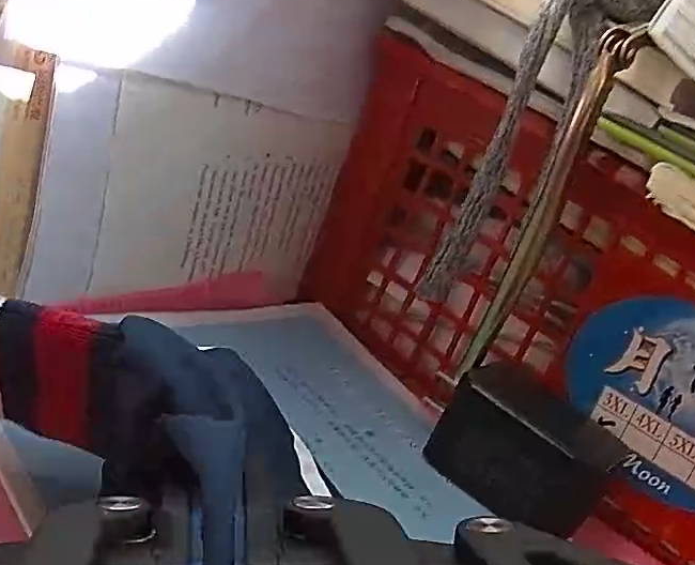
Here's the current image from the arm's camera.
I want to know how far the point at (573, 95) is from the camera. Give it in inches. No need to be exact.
11 inches from the camera.
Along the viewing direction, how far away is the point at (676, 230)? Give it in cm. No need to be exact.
Roughly 29 centimetres from the viewpoint.
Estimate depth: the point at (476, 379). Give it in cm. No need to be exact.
Around 30 centimetres.
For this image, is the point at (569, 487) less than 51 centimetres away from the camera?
Yep.
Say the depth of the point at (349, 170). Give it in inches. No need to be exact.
15 inches or so.
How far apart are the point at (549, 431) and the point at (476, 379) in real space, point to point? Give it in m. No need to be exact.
Roughly 0.03 metres.
